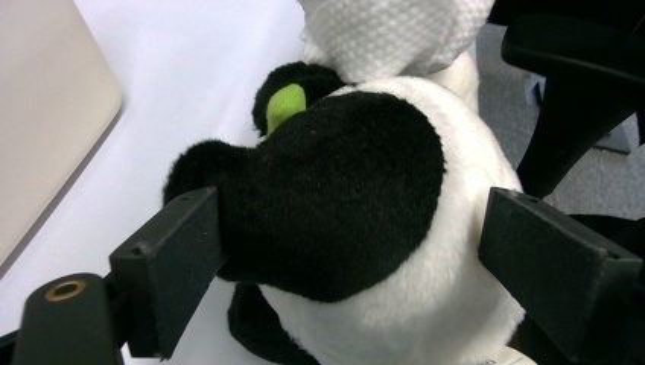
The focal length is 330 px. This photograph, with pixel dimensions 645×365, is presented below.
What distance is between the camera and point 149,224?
0.074 meters

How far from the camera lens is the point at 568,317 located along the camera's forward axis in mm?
66

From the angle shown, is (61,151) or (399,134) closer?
(399,134)

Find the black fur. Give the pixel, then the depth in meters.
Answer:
(343, 174), 0.110 meters

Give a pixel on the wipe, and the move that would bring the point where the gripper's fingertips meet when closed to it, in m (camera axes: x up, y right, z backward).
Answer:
[396,34], offset (0.073, 0.023, -0.032)

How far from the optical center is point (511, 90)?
4.330 feet

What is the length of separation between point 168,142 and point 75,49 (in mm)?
89

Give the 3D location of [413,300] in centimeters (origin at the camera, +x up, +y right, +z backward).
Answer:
(-4.0, 3.1, -11.2)

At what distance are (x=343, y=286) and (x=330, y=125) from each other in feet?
0.181

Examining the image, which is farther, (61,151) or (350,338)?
(61,151)

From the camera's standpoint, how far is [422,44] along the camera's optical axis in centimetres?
15.0

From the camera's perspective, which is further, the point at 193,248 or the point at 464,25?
the point at 464,25

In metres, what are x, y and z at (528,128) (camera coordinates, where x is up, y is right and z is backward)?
(0.201, 0.765, -1.219)

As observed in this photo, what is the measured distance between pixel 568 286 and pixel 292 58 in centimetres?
32.3

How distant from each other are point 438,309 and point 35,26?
0.886 ft

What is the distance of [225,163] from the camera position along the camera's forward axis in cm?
9.9

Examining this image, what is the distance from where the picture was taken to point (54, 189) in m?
0.238

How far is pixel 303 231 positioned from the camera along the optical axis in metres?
0.105

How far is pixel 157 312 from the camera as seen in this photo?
0.205 feet
